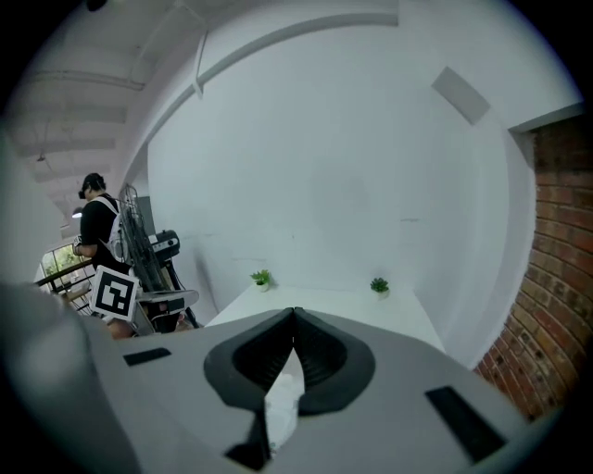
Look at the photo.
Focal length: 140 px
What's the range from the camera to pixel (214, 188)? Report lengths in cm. 66.9cm
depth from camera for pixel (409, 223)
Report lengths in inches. 17.0in
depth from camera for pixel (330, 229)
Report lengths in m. 0.535m
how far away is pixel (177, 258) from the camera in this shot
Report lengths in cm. 97.8cm
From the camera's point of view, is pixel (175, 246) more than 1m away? No
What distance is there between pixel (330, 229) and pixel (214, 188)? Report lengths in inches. 25.2in
